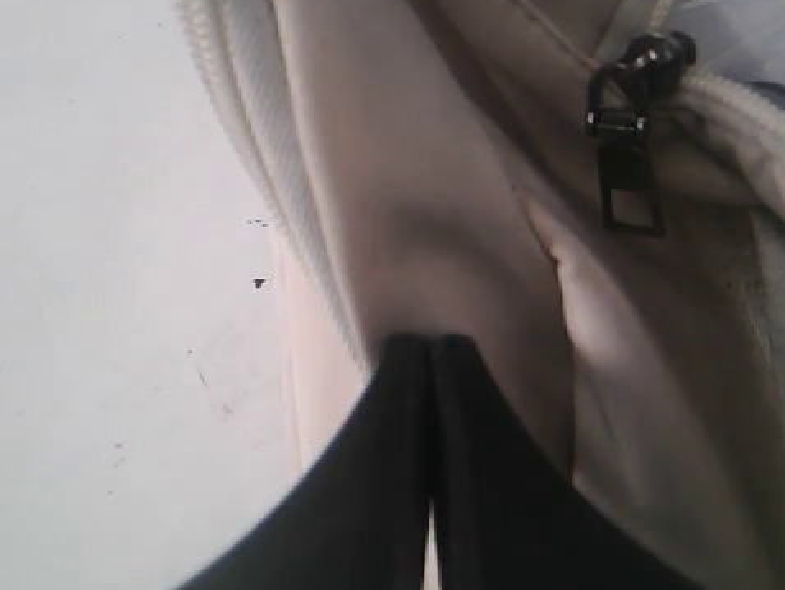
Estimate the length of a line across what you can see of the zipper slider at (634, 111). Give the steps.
Physical span ≈ 3.4 cm
Endpoints: (613, 231), (649, 35)
Span in the image = √((649 − 613)² + (231 − 35)²) = 199 px
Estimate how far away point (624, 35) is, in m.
0.12
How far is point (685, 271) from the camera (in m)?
0.14
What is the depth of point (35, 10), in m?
0.47
